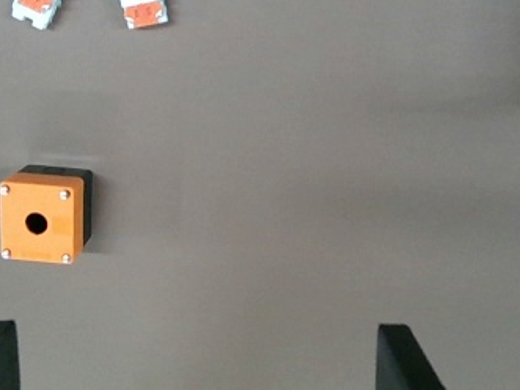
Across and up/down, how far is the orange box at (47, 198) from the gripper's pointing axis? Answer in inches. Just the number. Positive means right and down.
[-6.6, 1.6]
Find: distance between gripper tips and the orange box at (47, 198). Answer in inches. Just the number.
17.3
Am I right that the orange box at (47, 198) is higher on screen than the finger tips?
yes
